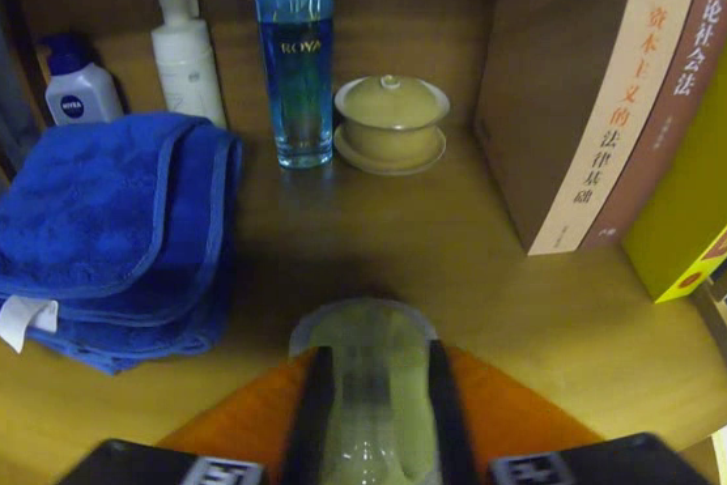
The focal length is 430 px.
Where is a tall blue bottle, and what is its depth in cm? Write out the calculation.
Position in the image: (294, 64)
Endpoints: (264, 66), (332, 66)
Apparent span = 332 - 264 = 68 px
Physical span ≈ 4.8 cm
Depth = focal length · physical span / apparent span = 430 · 4.8 / 68 = 30.4 cm
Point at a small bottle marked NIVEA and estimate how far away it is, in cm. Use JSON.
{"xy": [80, 86], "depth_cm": 28.2}
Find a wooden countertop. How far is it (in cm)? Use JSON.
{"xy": [545, 313], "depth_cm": 24.2}
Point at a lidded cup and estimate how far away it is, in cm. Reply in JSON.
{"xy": [390, 123], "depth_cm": 29.6}
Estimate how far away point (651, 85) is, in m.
0.18
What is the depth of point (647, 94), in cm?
18.8
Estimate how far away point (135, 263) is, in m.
0.19
